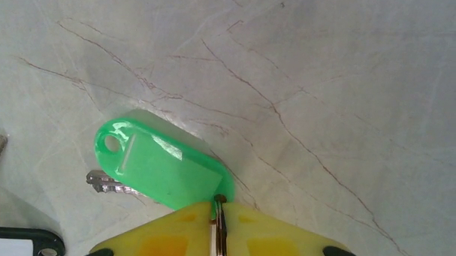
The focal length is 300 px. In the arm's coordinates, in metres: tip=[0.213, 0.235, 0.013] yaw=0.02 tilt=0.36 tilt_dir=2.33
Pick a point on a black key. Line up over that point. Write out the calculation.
Black key: pixel (13, 251)
Going straight down, the gripper lands at: (220, 210)
Error right in the image ≈ -0.085 m
Error up in the image ≈ -0.025 m
Image right, in the arm's axes = (cos(yaw), sin(yaw)) = (cos(0.02), sin(0.02)) = (1.000, 0.020)
Image up, in the arm's axes = (-sin(yaw), cos(yaw)) = (-0.020, 1.000)
Move = error right × image right + error up × image up = -0.085 × (1.000, 0.020) + (-0.025) × (-0.020, 1.000) = (-0.085, -0.027) m
New position = tip + move = (0.213, 0.235) + (-0.085, -0.027) = (0.128, 0.208) m
Length of the move = √((-0.085)² + (-0.027)²) = 0.089 m
Lined up already (within 0.02 m)? 0.089 ≥ 0.02, so no
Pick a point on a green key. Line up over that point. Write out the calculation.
Green key: pixel (164, 169)
Going straight down, the gripper lands at: (220, 210)
Error right in the image ≈ -0.018 m
Error up in the image ≈ 0.014 m
Image right, in the arm's axes = (cos(yaw), sin(yaw)) = (cos(0.02), sin(0.02)) = (1.000, 0.020)
Image up, in the arm's axes = (-sin(yaw), cos(yaw)) = (-0.020, 1.000)
Move = error right × image right + error up × image up = -0.018 × (1.000, 0.020) + 0.014 × (-0.020, 1.000) = (-0.018, 0.014) m
New position = tip + move = (0.213, 0.235) + (-0.018, 0.014) = (0.195, 0.249) m
Length of the move = √((-0.018)² + 0.014²) = 0.023 m
Lined up already (within 0.02 m)? 0.023 ≥ 0.02, so no
